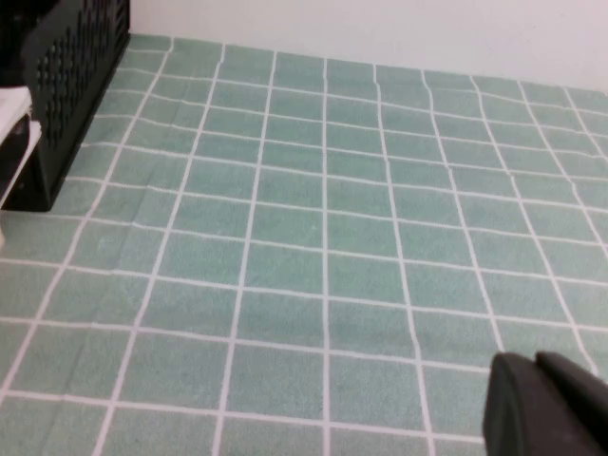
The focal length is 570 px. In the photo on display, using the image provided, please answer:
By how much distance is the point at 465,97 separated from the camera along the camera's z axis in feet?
1.729

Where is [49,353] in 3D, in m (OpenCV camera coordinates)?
(-0.110, 0.053, 0.259)

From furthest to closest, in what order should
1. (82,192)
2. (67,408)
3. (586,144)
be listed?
(586,144) > (82,192) > (67,408)

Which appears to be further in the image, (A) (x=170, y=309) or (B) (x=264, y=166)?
(B) (x=264, y=166)

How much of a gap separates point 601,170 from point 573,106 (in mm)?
104

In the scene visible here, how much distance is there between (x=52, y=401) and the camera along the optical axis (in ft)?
0.795

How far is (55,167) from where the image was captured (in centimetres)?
34.2

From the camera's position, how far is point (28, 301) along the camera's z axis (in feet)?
0.915

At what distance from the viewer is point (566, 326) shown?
327 millimetres

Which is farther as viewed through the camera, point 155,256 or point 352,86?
point 352,86

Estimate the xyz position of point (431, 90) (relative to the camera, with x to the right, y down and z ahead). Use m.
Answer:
(0.124, -0.132, 0.527)

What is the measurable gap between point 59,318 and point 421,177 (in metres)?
0.264

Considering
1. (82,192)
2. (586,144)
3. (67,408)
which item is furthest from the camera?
(586,144)

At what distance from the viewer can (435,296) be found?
32.9 cm

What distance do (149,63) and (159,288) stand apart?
0.862 ft

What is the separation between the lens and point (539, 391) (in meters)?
0.094

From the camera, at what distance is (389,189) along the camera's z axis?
40.3 centimetres

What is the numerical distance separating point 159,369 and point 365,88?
33.7cm

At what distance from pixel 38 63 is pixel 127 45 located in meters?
0.225

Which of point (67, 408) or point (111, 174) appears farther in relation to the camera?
point (111, 174)

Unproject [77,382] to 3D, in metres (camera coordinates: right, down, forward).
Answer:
(-0.095, 0.064, 0.251)

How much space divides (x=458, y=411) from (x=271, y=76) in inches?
13.20

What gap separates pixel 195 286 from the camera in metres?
0.305
